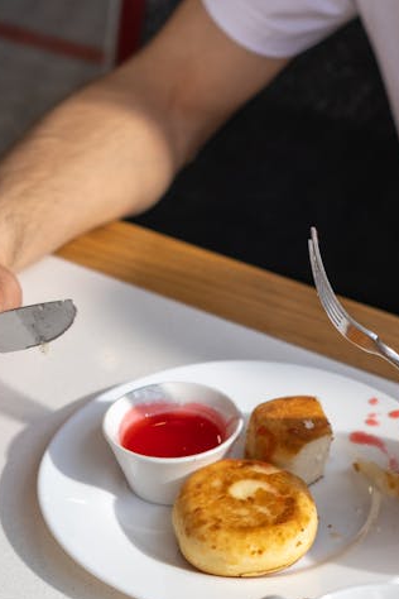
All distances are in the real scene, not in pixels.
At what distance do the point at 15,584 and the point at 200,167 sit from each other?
92cm

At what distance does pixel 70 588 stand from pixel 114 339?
30 cm

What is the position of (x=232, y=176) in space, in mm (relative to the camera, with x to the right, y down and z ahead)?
(43, -155, 1670)

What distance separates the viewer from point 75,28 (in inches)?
162

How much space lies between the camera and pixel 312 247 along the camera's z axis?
40.0 inches

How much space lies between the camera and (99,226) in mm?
1290

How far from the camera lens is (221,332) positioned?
44.4 inches

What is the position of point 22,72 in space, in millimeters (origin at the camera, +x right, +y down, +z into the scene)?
(-509, -645, 3815)

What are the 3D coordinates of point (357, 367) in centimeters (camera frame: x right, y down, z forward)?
(13, 6, 109)

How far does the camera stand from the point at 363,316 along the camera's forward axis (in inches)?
44.6

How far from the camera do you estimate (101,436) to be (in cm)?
97

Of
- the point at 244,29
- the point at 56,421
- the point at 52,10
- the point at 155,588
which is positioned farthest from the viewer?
the point at 52,10

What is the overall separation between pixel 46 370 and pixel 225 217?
2.04 feet

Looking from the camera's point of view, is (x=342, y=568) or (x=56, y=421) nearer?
(x=342, y=568)

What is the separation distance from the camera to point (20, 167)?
4.18 ft

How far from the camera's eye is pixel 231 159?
1.67 metres

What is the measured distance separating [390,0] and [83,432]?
642 millimetres

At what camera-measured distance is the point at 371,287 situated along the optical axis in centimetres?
155

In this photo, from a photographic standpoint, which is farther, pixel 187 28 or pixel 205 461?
pixel 187 28

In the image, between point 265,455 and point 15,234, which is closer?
point 265,455

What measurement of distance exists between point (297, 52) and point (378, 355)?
0.52m

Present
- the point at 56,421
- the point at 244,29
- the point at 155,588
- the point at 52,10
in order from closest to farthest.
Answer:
the point at 155,588
the point at 56,421
the point at 244,29
the point at 52,10

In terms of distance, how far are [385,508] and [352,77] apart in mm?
804
